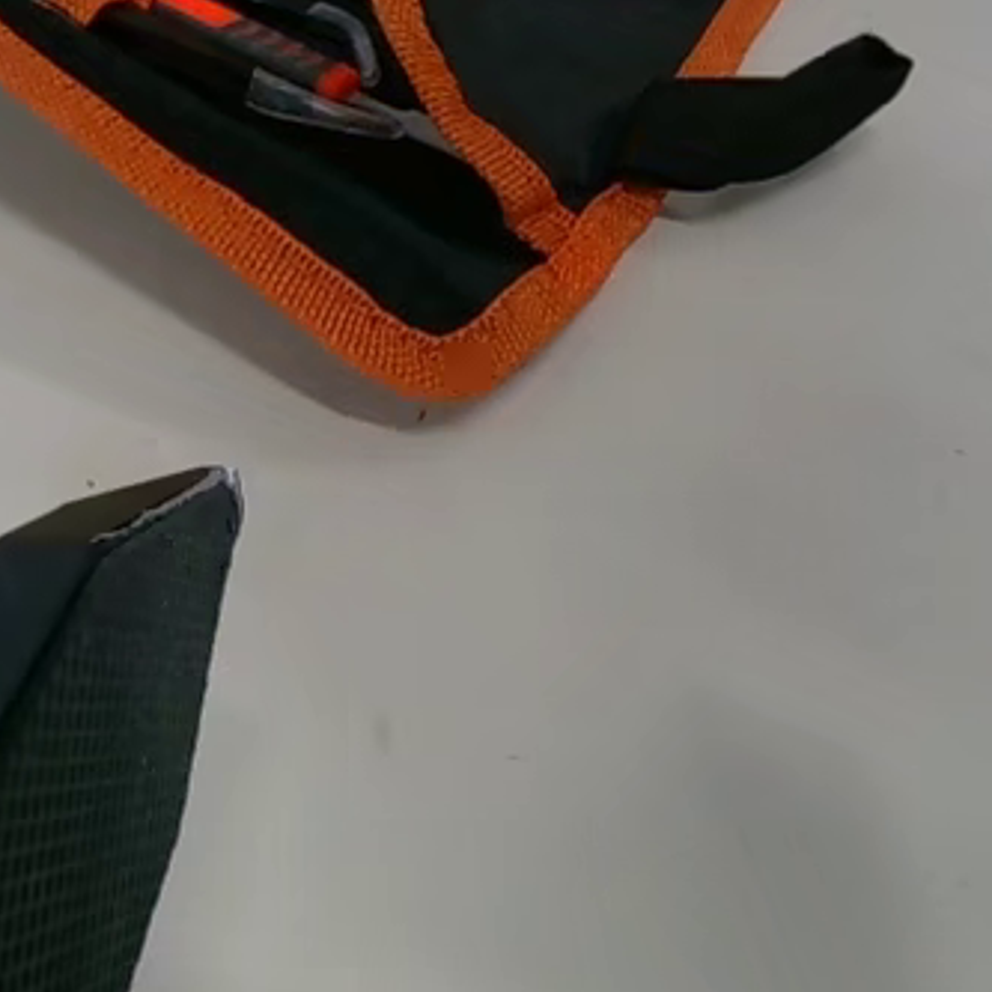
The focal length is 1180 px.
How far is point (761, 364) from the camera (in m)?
0.182
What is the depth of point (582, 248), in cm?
17.7
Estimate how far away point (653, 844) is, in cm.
13.4
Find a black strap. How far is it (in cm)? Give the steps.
Position in the image: (701, 135)
Endpoints: (755, 79), (777, 178)
Span in the image = sqrt((777 - 755)^2 + (178 - 79)^2) = 101 px
Real span ≈ 1.6 cm
Depth = focal length * real span / span in the image = 1180 * 1.6 / 101 = 18.7 cm
